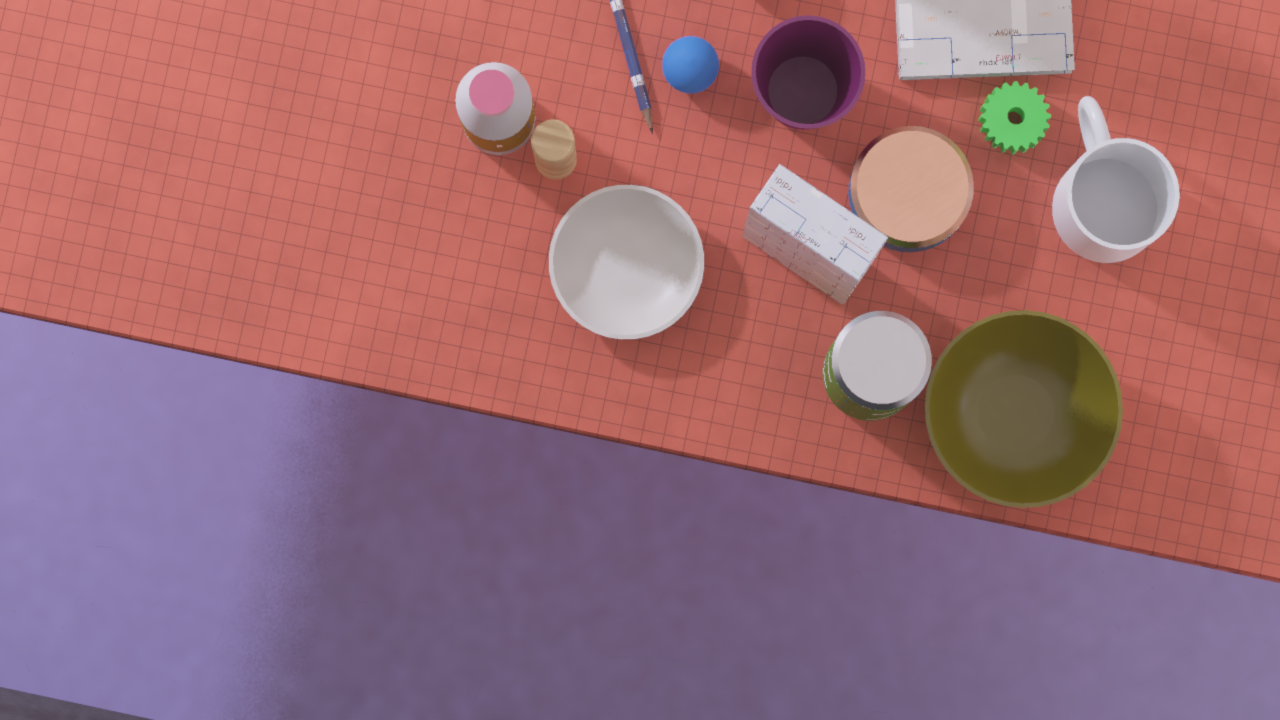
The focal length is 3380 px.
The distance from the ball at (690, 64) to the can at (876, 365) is 0.9 ft.
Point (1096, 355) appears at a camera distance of 7.6 ft.
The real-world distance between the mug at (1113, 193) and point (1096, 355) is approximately 0.4 ft.
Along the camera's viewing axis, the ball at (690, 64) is 7.6 ft out.
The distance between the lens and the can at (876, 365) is 7.3 ft.
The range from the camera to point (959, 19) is 7.7 ft.
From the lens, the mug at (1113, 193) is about 7.7 ft away.
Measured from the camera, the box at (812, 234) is 7.2 ft away.
